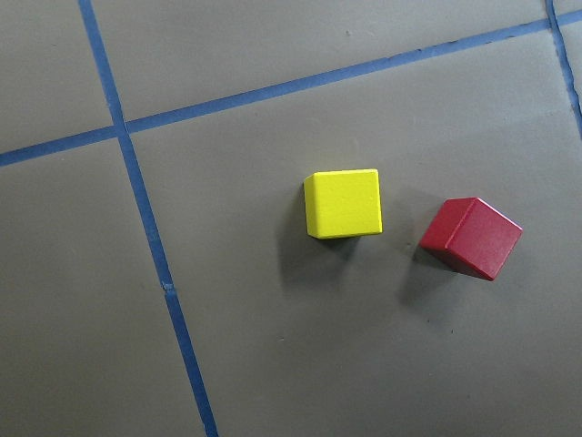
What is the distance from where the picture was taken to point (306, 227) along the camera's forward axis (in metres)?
0.361

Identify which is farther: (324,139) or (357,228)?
(324,139)

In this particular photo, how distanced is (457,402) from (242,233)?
24.3 centimetres

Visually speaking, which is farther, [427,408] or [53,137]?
[427,408]

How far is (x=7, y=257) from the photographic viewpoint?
0.330 metres

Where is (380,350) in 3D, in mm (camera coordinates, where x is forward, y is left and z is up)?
(367, -77, -113)

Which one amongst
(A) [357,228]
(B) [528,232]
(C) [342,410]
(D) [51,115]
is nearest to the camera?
(A) [357,228]

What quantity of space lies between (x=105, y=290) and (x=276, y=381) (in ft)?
0.521

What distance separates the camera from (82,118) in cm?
33.9

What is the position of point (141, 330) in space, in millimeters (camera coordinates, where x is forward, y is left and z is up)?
(342, 121, -89)

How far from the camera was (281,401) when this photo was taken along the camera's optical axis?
1.168ft

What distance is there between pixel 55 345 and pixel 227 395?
0.143 meters

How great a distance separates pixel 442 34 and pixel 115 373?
40.3 centimetres

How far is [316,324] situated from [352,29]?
0.843ft

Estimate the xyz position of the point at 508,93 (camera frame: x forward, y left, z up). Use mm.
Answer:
(386, -199, 117)

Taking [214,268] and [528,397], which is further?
[528,397]

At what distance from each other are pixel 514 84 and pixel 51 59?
399 mm

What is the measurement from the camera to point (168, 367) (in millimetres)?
345

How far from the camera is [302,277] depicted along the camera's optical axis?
36.0cm

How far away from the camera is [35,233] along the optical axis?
333 millimetres

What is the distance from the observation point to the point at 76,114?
33.8 centimetres

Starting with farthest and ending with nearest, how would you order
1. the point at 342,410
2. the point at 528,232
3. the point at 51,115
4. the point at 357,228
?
the point at 528,232 > the point at 342,410 > the point at 51,115 > the point at 357,228

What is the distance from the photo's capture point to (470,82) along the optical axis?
38.2 cm
